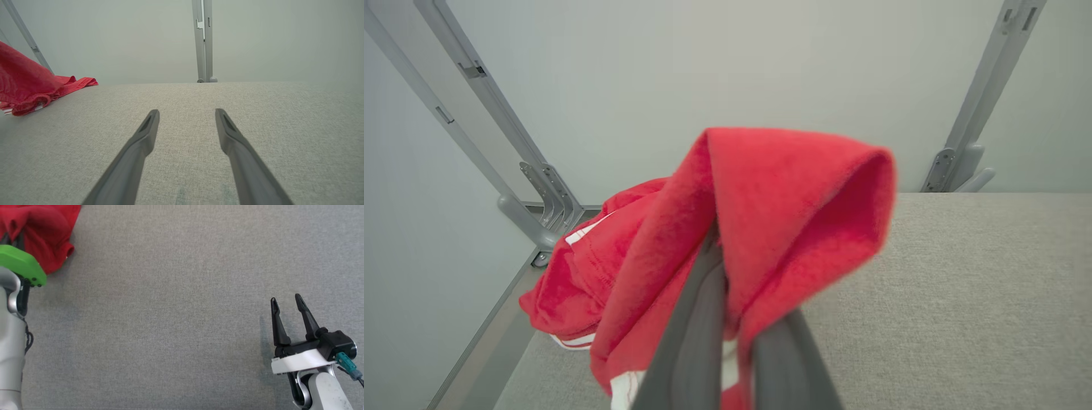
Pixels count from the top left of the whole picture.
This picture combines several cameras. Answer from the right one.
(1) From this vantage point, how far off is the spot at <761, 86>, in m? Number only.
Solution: 0.539
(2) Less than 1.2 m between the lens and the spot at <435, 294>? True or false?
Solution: true
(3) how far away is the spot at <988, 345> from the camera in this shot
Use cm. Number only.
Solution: 19.7
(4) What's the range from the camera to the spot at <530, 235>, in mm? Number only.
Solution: 665
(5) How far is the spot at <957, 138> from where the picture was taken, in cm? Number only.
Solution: 55.7
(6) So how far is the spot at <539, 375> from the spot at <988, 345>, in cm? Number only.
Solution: 36.4
